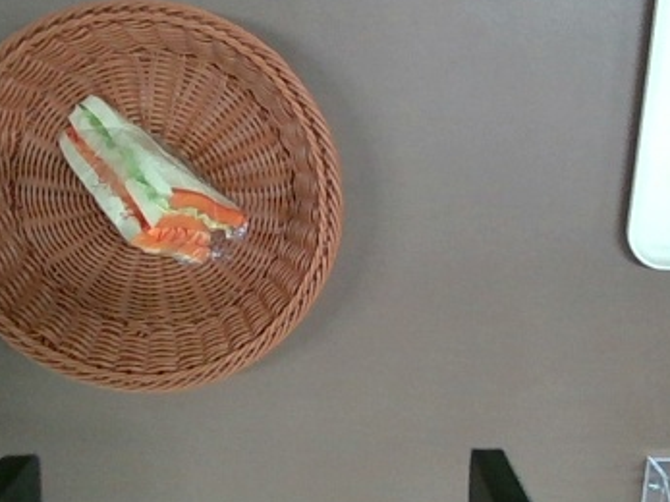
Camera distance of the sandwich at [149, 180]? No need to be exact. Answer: Approximately 51 cm.
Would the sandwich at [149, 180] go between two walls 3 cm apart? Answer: No.
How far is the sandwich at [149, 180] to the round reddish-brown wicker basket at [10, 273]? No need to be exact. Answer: Approximately 15 cm.
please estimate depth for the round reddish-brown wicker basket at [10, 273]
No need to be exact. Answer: Approximately 57 cm.
